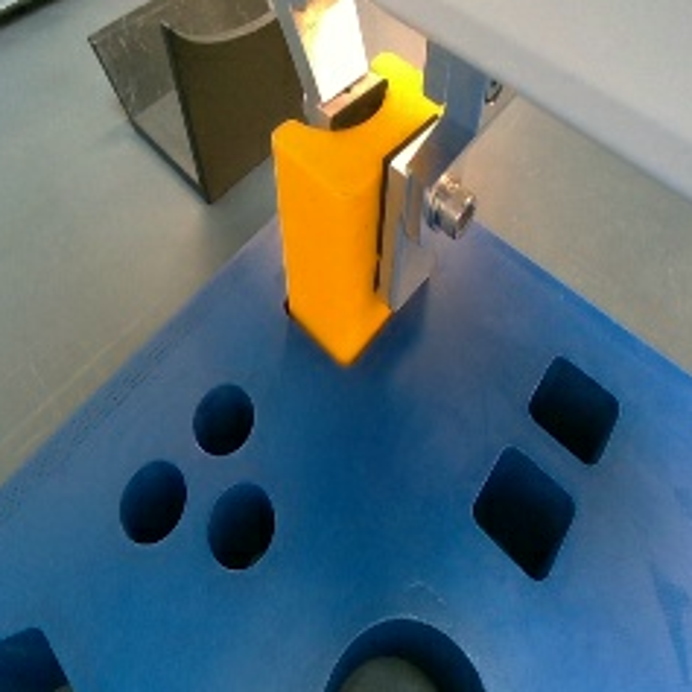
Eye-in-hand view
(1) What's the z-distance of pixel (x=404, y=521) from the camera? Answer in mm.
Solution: 129 mm.
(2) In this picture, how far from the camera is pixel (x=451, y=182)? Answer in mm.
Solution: 115 mm.
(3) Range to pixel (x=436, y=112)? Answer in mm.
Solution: 129 mm.
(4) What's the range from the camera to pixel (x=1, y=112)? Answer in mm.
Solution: 293 mm.
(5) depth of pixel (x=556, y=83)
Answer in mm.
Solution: 67 mm.
